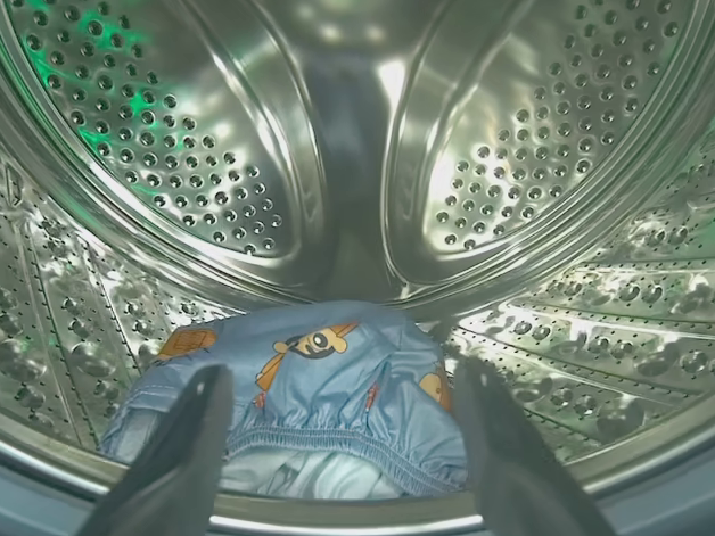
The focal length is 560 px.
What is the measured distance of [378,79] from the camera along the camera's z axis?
0.348m

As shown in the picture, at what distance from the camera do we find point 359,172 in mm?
363

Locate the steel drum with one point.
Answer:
(144, 106)

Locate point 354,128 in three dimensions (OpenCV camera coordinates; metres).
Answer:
(-0.003, -0.087, 0.358)

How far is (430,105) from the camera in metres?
0.360

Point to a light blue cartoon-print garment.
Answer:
(314, 392)

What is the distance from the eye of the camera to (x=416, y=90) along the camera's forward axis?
35.5 cm

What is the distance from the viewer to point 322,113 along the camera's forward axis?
0.354 m

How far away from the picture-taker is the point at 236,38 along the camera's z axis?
13.33 inches

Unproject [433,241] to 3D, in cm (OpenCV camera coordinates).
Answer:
(5.1, -1.7, 38.6)

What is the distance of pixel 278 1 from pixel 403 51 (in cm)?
7.7

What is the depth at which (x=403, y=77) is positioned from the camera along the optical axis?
0.350m

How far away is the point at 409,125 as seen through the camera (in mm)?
362
